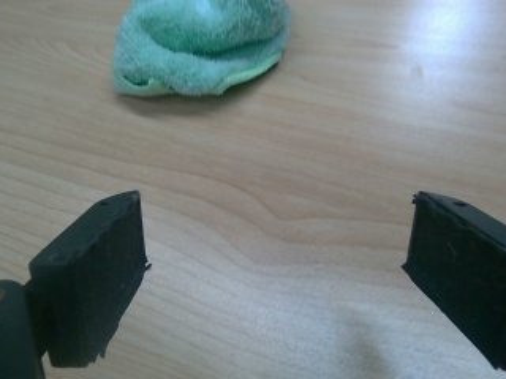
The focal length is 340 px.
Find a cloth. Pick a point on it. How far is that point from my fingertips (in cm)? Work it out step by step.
Where the fingertips would meet: at (273, 215), depth ≈ 11.2 cm
Cloth: at (200, 41), depth ≈ 21.3 cm
Forward = object depth - fingertip depth = 21.3 - 11.2 = 10.1 cm
Right of the fingertips ≈ -3.7 cm
Down from the fingertips ≈ -10.1 cm
Distance = sqrt(forward^2 + right^2 + down^2) = sqrt(10.1^2 + (-3.7)^2 + (-10.1)^2) = 14.8 cm
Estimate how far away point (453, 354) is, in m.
0.12
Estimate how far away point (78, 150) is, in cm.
20.5
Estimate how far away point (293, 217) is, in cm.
16.4
